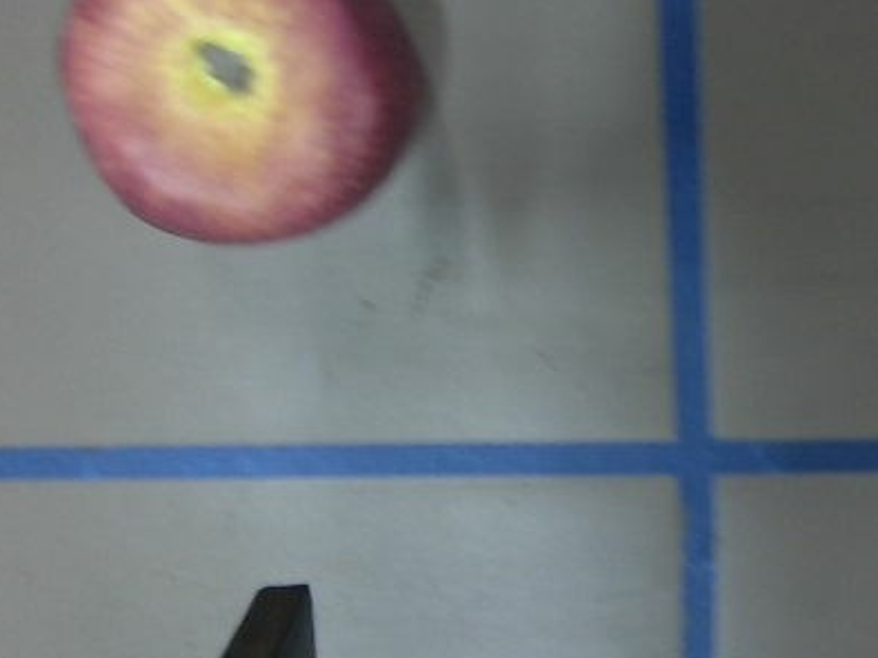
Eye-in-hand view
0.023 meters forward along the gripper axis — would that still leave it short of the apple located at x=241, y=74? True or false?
true
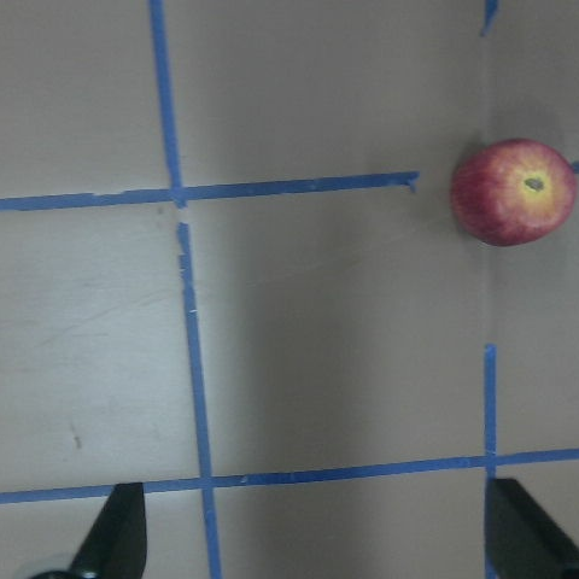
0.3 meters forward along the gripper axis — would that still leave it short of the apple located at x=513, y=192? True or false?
false
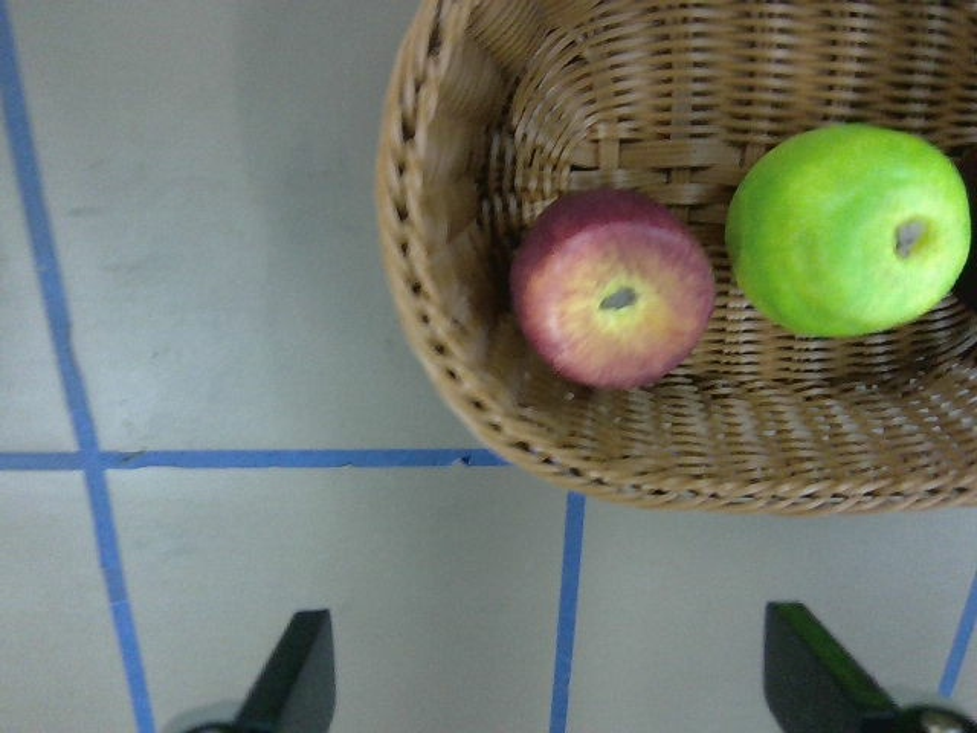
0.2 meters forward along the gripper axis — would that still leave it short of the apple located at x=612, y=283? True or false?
false
